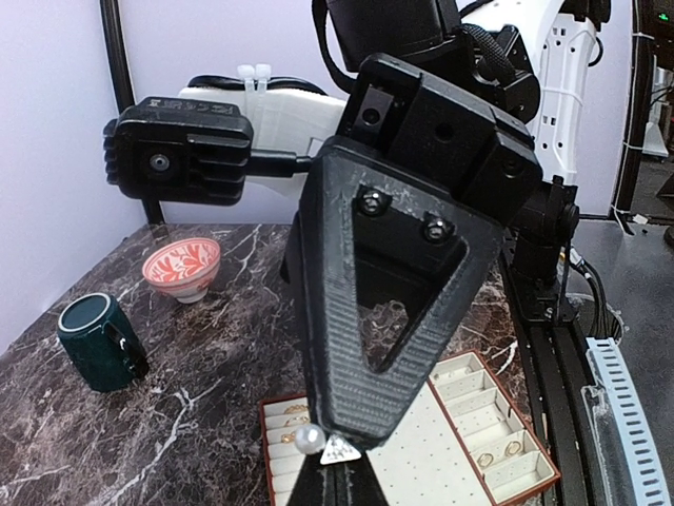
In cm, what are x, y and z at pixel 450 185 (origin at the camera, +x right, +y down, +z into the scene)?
(4.0, -2.3, 11.2)

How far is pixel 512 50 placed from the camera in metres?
0.187

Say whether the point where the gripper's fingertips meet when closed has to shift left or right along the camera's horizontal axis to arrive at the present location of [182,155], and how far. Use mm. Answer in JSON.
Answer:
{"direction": "left", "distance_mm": 52}

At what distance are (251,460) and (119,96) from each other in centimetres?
76.0

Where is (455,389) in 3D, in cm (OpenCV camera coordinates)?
(11.5, 12.2, 29.7)

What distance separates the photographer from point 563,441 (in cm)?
24.0

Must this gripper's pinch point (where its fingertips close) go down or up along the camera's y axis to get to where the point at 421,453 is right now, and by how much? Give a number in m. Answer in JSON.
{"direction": "down", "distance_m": 0.098}

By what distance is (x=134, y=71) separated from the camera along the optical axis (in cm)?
64.9

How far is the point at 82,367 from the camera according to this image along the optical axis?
0.321 meters

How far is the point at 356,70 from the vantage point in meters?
0.168

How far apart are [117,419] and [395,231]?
36.1cm

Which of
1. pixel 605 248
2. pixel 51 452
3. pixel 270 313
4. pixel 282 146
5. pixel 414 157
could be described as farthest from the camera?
pixel 605 248

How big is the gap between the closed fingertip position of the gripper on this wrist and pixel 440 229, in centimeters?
7.0

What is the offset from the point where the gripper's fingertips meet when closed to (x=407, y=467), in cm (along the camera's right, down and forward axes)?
(5.6, 10.4, 14.1)

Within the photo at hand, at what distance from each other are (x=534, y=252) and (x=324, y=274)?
40.3 centimetres

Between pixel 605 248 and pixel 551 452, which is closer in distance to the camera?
pixel 551 452

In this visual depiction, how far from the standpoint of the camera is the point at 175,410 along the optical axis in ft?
1.051

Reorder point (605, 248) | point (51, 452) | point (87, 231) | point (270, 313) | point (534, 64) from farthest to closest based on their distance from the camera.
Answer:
point (87, 231)
point (605, 248)
point (270, 313)
point (51, 452)
point (534, 64)

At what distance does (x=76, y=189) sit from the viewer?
579mm

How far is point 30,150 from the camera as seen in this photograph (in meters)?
0.461

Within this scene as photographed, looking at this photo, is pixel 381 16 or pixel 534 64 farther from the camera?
pixel 534 64

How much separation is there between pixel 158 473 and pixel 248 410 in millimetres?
108

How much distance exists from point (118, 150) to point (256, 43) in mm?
582

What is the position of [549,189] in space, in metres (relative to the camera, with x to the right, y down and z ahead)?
(0.244, -0.072, 0.344)

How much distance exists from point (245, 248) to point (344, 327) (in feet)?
1.759

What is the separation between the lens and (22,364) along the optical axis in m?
0.372
